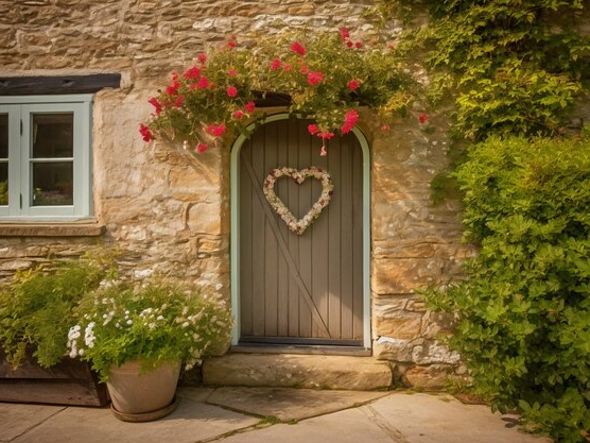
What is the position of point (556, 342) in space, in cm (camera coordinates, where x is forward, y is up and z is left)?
(256, -75, -162)

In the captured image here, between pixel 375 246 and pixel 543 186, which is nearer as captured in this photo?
pixel 543 186

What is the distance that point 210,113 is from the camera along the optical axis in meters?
3.34

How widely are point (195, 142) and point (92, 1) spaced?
161cm

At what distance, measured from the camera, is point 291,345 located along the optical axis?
3.79m

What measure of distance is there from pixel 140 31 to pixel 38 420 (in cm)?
320

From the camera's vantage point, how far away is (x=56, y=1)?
12.5 ft

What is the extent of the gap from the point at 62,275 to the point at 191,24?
2.39m

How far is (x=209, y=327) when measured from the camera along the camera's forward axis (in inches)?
130

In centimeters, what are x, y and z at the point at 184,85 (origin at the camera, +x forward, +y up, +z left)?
(331, 107, 88)

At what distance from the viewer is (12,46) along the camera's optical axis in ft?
12.6

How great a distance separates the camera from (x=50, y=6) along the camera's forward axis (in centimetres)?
380

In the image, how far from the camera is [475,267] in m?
3.11

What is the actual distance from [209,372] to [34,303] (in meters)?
1.49

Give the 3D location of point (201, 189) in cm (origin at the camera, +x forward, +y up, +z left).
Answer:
(362, 28, 81)

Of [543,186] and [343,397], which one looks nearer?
[543,186]

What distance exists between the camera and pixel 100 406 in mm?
3164

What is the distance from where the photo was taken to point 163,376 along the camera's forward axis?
9.71 feet

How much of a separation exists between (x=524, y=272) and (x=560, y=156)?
0.79m

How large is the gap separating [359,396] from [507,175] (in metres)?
1.99

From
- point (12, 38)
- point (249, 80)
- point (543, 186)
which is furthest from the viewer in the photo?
point (12, 38)

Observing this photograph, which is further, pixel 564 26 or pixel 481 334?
pixel 564 26

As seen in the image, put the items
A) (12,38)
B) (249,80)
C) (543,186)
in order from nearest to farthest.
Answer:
1. (543,186)
2. (249,80)
3. (12,38)
